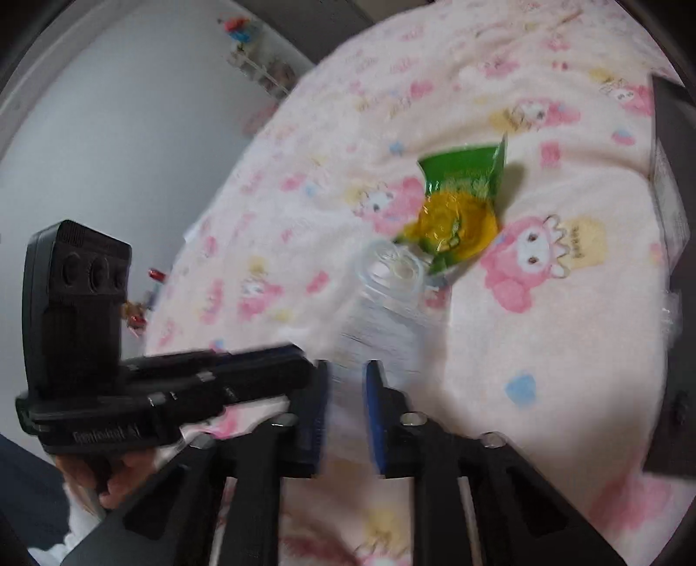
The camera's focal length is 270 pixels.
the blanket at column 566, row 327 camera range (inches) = 4.6
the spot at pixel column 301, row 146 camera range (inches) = 19.7
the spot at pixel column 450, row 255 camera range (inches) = 7.4
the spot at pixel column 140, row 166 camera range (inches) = 54.4
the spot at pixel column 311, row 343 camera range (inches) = 9.5
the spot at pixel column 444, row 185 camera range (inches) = 8.8
